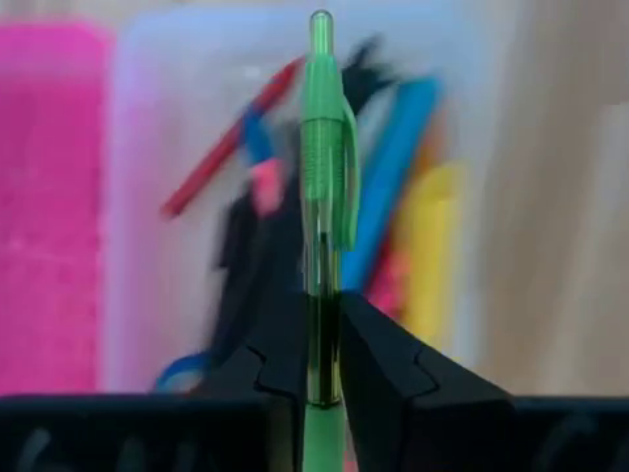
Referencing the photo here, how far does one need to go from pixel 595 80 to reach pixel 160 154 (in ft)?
0.575

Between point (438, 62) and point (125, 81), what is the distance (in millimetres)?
125

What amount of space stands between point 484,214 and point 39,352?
0.216 metres

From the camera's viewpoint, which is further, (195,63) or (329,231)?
(195,63)

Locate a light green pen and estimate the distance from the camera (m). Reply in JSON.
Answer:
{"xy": [321, 144], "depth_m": 0.091}

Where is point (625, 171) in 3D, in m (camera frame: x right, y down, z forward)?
(0.116, -0.024, 0.166)

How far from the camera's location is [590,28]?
166 millimetres

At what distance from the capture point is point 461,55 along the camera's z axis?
173mm

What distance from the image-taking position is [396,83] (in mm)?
155

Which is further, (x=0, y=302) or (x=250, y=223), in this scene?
(x=0, y=302)

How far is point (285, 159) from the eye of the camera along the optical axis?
0.539ft

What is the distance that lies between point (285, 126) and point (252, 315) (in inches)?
2.91

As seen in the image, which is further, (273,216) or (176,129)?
(176,129)

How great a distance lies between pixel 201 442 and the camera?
35 millimetres

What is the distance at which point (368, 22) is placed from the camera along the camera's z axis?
0.177m

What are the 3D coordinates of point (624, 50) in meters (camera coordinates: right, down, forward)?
(0.115, -0.069, 0.165)

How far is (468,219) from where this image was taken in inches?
6.87

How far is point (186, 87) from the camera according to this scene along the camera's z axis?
7.12 inches
